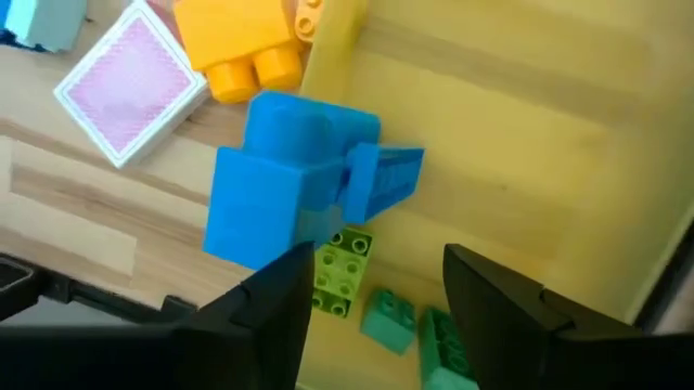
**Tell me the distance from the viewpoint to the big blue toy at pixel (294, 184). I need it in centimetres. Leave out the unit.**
10.7

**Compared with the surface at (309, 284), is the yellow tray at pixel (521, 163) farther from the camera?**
Yes

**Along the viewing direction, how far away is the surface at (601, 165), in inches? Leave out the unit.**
8.5

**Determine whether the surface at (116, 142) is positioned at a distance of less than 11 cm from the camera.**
No

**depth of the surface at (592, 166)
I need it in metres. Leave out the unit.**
0.217

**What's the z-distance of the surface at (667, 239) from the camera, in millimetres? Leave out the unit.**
205

